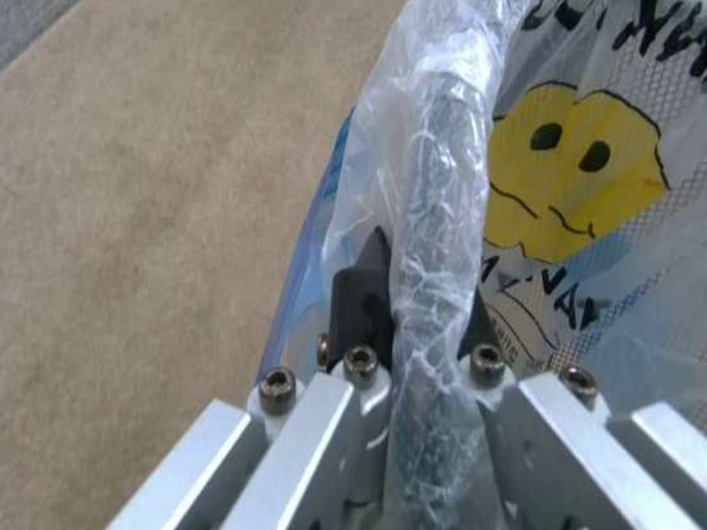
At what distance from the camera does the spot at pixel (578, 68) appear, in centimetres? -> 15.8 cm
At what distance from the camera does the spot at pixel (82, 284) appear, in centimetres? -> 46.6 cm
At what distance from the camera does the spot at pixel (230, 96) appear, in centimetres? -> 62.7 cm
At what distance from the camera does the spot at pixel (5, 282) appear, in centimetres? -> 45.4 cm
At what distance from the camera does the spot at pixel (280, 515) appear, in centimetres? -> 6.5 cm
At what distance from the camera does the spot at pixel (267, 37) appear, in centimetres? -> 69.7 cm
